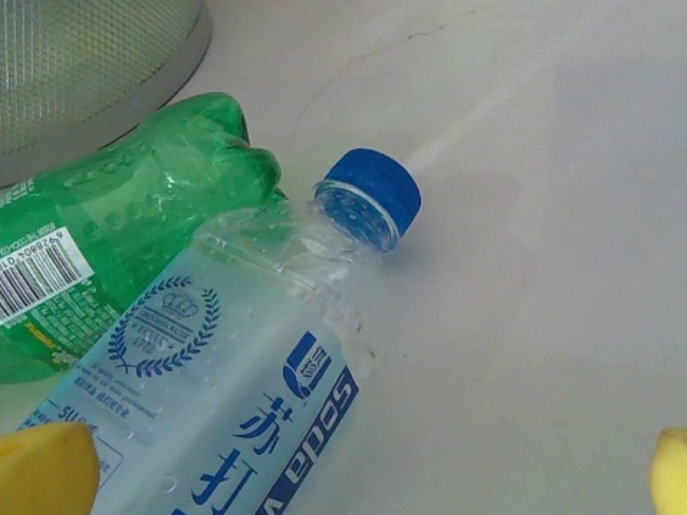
Q1. How much distance lies between the surface at (15, 38) and the surface at (339, 249), point to point?
A: 3.3 inches
B: 6.8 inches
A1. B

Q2. Depth to the surface at (39, 242), please.
A: 20.3 inches
B: 6.6 inches
C: 11.6 inches
A2. B

Q3. Is the surface at (618, 10) further away from the camera than the surface at (15, 38)?
A: No
B: Yes
A3. B

Q4. Q: distance between the surface at (528, 215) and the surface at (39, 242)?
A: 4.1 inches
B: 6.5 inches
C: 10.1 inches
D: 15.8 inches
A4. B

Q5. Can you see whether the surface at (339, 249) or the surface at (528, 215) is farther from the camera?
A: the surface at (528, 215)
B: the surface at (339, 249)
A5. A

Q6. Checking: how far is the surface at (178, 81) from my camera right now?
A: 19.4 inches
B: 11.9 inches
C: 7.3 inches
D: 4.4 inches
A6. B

